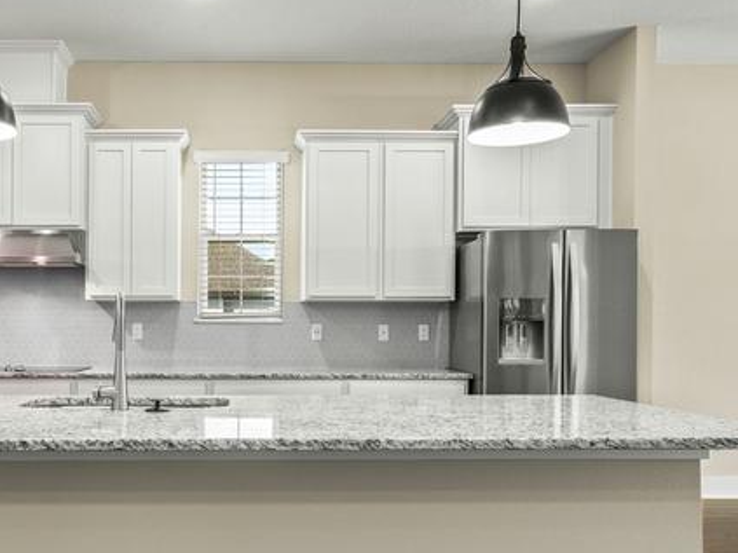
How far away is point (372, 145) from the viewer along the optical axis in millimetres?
5464

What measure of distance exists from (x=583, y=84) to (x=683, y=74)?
0.70m

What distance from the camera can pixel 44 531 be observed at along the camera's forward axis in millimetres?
2209

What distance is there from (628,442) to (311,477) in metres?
0.87

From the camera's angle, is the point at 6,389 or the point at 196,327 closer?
the point at 6,389

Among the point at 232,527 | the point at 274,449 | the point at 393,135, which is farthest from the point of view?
the point at 393,135

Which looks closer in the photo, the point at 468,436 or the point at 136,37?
the point at 468,436

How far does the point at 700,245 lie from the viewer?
6.17m

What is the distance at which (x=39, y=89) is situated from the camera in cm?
498

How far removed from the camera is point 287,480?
2.36m

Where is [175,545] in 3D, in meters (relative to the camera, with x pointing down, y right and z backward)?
(0.81, -0.58, -2.29)

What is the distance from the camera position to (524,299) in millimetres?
5034

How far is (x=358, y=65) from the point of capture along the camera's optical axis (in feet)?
19.2

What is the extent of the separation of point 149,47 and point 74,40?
0.50 m

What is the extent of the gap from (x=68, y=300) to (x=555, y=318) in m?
3.19

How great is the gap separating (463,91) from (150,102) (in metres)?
2.23

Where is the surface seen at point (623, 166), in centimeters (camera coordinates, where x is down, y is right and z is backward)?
(-69, 159, -561)

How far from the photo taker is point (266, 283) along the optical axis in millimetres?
5614

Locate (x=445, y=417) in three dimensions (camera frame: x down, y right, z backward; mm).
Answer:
(419, 211, -2393)

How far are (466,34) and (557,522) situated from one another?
3.66 metres

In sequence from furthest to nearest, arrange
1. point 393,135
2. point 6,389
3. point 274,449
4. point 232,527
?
point 393,135, point 6,389, point 232,527, point 274,449

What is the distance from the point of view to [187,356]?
217 inches

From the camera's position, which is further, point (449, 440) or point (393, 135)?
point (393, 135)
